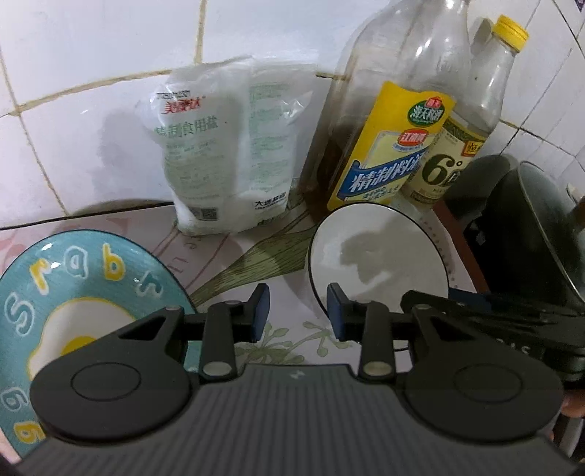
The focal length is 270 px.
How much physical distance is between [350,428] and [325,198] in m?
0.22

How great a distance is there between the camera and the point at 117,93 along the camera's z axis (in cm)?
14.4

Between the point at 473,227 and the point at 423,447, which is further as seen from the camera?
the point at 473,227

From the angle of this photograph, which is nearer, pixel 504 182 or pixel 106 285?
pixel 106 285

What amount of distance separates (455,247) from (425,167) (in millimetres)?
126

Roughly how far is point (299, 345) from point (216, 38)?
227mm

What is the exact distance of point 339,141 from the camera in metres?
0.21

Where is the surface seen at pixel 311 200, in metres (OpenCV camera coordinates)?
(0.015, -0.027, 0.272)

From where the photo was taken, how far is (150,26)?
11.6 centimetres

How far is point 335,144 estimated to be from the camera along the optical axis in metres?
0.22

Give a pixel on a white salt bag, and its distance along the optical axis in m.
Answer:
(227, 157), 0.178 m

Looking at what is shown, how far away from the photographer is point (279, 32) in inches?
5.87

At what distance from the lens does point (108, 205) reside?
0.721ft

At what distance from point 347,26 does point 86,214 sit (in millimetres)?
285

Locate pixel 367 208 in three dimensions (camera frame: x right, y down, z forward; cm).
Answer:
(5.7, -1.5, 21.7)

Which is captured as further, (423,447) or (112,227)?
(112,227)

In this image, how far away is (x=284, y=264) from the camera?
0.778 ft

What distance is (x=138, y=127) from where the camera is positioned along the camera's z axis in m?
0.17
